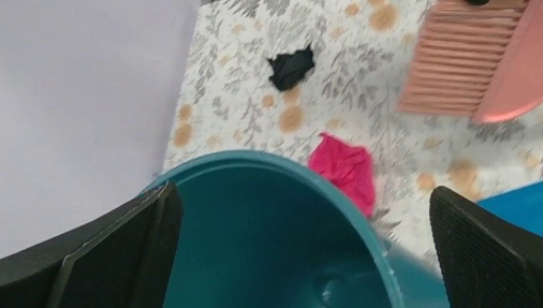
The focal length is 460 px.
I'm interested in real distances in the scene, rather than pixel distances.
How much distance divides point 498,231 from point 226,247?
1.016ft

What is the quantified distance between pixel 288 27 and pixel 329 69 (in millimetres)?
117

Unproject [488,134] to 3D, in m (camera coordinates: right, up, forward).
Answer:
(0.229, 0.020, 0.468)

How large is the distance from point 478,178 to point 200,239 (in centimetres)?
28.6

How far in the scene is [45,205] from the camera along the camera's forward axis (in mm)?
597

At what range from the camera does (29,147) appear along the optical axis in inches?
23.02

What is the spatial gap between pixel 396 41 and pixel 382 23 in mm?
38

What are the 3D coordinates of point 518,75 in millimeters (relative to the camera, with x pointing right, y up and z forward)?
(173, 54, 305)

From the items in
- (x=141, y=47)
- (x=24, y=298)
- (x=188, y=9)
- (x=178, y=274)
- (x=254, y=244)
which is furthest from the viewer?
(x=188, y=9)

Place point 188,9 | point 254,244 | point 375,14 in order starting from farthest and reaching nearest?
point 188,9
point 375,14
point 254,244

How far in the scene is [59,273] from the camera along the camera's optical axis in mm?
84

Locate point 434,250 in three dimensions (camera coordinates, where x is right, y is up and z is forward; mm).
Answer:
(167, -99, 465)

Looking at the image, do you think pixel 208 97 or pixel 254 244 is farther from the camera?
pixel 208 97

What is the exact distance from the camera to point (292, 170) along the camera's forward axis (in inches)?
10.11

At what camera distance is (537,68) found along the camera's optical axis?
0.301m

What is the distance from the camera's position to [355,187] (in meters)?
0.519

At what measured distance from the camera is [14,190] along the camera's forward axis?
568 millimetres

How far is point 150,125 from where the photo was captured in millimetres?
738

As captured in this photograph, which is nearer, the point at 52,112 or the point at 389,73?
the point at 389,73

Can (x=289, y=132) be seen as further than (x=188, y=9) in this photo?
No

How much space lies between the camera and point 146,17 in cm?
74.0

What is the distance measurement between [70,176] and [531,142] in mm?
556

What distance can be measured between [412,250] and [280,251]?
148 mm
